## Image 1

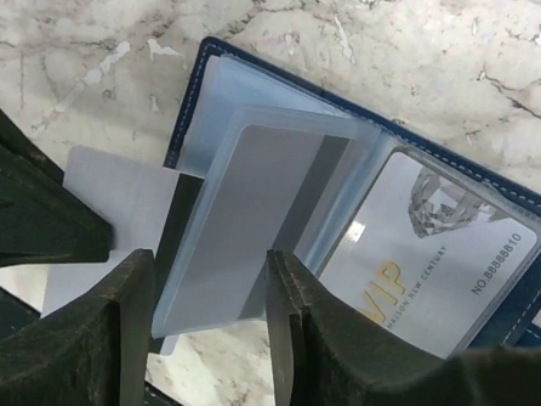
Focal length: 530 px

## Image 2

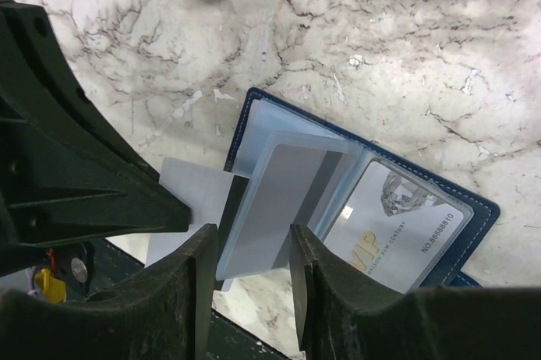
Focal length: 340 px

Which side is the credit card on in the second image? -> right
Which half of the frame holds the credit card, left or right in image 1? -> right
